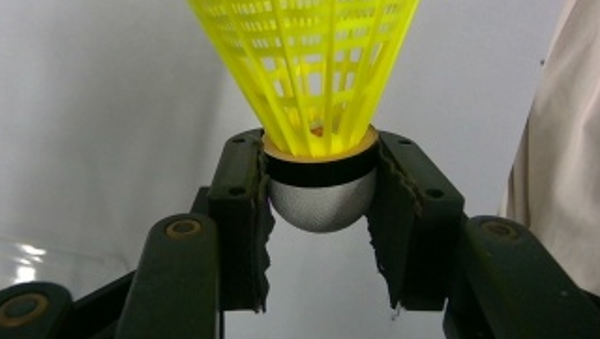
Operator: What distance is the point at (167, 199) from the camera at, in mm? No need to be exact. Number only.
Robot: 201
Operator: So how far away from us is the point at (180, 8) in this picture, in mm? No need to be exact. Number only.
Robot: 186
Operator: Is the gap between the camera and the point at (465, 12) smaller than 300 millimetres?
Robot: yes
